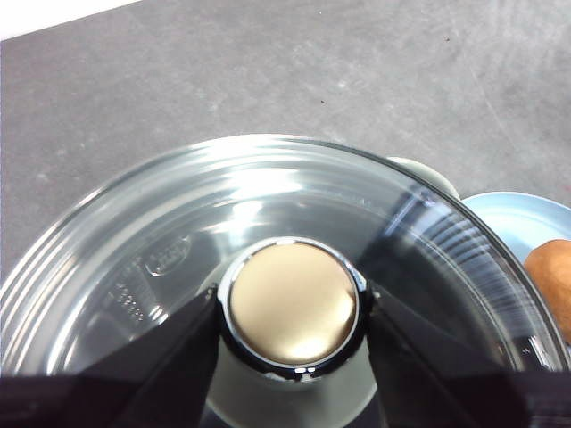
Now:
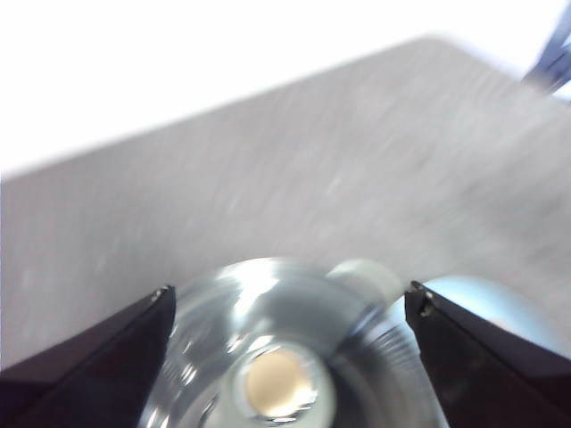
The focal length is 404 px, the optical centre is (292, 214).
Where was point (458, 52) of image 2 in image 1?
out of view
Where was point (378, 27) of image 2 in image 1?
out of view
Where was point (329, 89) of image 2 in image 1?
out of view
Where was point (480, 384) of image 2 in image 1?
on the gripper
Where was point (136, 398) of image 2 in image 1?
on the gripper
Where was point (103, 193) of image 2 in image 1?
[48, 98]
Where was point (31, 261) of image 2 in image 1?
out of view
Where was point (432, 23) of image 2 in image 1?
out of view
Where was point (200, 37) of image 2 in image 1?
out of view
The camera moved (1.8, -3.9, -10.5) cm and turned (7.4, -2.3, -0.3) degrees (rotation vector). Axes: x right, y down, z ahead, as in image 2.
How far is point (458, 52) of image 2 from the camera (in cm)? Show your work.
In image 1: out of view, so can't triangulate
Depth ≈ 87.9 cm
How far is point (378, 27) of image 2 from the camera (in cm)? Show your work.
In image 1: out of view, so can't triangulate
Depth ≈ 88.5 cm
